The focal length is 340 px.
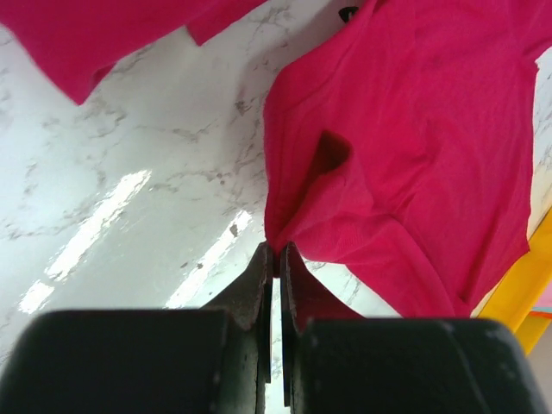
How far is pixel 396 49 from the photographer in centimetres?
24.8

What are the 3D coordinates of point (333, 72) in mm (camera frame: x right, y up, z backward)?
(33, 87, -214)

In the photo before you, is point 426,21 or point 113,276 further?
point 426,21

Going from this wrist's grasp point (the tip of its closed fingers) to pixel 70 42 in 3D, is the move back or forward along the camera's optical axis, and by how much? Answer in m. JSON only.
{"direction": "back", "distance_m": 0.020}

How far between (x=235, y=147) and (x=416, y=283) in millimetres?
248

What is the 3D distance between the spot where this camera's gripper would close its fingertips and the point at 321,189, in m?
0.053

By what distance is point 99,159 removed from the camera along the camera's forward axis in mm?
173

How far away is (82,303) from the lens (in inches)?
7.77

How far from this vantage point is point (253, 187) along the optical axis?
0.769 feet

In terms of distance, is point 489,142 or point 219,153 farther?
point 489,142

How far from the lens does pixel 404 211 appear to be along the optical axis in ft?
1.051

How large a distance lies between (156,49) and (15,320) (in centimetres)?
16.2

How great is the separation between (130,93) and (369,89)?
161mm

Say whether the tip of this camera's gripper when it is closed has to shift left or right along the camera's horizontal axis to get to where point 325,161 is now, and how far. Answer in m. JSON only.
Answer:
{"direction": "right", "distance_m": 0.031}

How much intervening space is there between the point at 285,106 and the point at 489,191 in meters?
0.325

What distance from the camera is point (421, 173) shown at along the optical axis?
314 millimetres

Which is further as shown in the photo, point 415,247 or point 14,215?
point 415,247

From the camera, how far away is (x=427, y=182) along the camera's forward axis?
0.328m

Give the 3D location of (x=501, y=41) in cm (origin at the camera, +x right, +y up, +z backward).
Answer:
(21.1, 15.9, -32.0)

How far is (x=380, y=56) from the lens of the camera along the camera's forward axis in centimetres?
24.0

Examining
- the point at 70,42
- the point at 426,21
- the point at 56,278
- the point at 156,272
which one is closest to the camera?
the point at 70,42

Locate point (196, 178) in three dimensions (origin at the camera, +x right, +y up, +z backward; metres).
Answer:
(-0.052, 0.018, -0.208)

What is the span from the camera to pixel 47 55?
13.2cm

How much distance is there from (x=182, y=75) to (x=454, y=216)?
0.329m

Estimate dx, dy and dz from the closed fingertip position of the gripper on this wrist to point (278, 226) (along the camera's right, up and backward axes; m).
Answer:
(0.000, 0.009, -0.023)

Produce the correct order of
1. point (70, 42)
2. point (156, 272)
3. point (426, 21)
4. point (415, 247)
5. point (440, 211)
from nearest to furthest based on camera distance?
point (70, 42)
point (156, 272)
point (426, 21)
point (415, 247)
point (440, 211)

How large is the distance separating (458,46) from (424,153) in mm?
95
